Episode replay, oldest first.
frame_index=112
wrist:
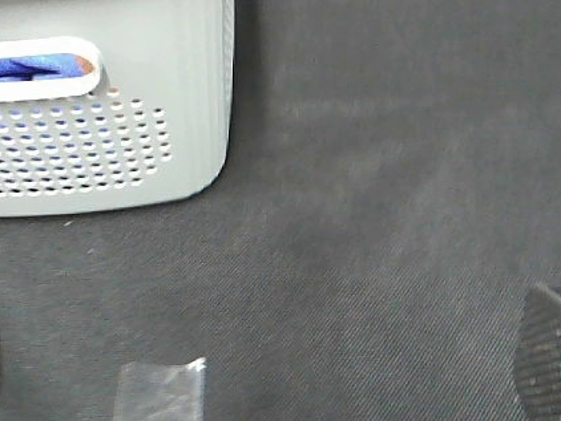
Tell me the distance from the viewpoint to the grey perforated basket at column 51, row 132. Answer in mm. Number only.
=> 346
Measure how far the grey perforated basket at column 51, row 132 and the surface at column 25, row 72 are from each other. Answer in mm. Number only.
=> 81
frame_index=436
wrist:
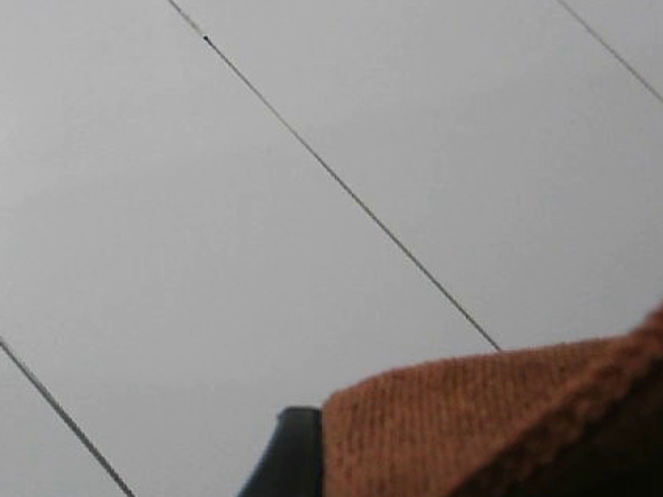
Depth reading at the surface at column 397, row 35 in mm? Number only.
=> 734
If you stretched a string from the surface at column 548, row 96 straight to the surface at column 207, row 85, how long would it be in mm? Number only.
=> 320
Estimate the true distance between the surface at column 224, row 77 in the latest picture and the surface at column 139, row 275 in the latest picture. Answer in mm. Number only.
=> 197
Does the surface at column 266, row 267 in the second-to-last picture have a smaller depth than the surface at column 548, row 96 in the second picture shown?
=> Yep
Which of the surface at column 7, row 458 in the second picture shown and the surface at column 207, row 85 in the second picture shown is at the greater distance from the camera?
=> surface at column 207, row 85 in the second picture shown
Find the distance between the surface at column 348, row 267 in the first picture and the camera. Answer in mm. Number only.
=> 409
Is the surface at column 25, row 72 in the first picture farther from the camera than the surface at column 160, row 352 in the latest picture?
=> Nope
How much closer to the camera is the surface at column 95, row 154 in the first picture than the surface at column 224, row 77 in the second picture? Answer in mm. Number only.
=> 321
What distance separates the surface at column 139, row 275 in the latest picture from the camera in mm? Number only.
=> 627
